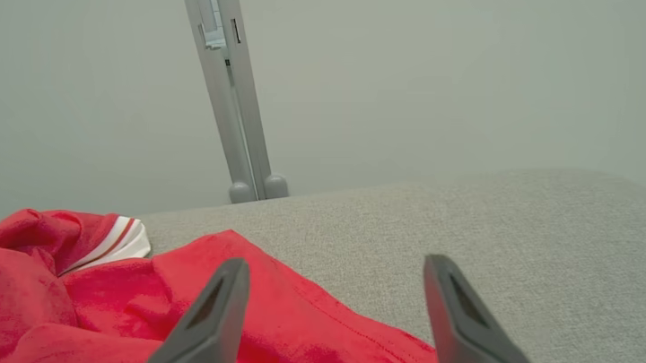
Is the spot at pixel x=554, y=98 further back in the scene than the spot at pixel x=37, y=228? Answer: Yes
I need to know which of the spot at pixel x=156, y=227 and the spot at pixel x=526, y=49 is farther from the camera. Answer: The spot at pixel x=526, y=49
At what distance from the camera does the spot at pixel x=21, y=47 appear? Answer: Approx. 0.590 meters
